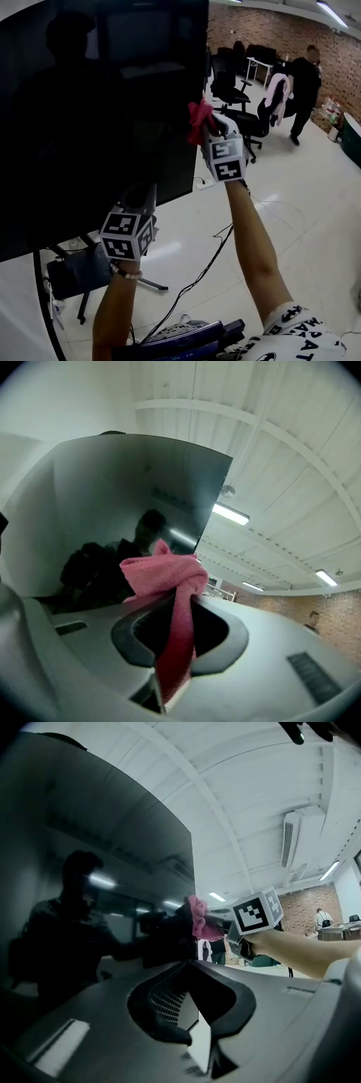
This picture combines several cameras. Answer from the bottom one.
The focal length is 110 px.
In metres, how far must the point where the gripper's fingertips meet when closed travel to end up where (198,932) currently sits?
0.17

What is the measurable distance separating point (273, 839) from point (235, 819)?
0.91 metres

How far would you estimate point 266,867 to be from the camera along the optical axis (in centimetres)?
219.8

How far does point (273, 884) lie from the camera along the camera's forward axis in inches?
115.54

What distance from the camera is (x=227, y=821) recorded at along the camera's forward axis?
1.26 m

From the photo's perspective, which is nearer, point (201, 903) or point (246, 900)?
point (246, 900)

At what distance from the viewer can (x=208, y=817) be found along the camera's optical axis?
1.25 m

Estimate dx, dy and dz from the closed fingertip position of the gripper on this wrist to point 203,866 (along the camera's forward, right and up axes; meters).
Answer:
(2.317, 0.532, 0.918)

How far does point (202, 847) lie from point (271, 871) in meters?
2.11

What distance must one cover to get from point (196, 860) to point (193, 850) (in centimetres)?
31.6

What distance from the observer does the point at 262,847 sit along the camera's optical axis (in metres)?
1.64

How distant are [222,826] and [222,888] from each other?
244.1 centimetres

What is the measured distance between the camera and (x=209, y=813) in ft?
3.90

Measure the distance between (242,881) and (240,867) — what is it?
82.5 centimetres

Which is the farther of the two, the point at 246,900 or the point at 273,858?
the point at 273,858

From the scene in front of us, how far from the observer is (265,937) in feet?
0.54

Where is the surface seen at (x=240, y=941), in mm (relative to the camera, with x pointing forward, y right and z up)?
(203, 129, -83)

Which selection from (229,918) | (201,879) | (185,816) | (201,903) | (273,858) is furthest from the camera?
(201,879)

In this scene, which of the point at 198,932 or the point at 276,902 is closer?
the point at 276,902

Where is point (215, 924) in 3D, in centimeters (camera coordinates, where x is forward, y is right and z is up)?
(25.4, 8.6, -5.5)

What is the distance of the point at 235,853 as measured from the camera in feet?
6.28

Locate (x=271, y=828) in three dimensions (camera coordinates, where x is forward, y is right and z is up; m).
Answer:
(1.215, 1.480, 1.215)

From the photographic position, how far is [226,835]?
4.983 feet

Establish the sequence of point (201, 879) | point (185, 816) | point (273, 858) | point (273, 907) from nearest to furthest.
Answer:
point (273, 907)
point (185, 816)
point (273, 858)
point (201, 879)

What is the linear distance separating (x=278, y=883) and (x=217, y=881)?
2.23 meters
